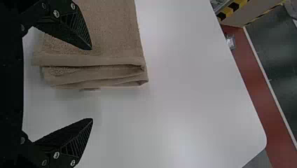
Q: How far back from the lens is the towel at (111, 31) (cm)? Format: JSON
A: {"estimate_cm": 28}
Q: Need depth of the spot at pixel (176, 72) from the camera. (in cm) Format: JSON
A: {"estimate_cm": 36}
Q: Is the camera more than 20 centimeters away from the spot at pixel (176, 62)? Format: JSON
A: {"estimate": true}
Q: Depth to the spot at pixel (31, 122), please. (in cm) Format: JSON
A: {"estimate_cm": 20}
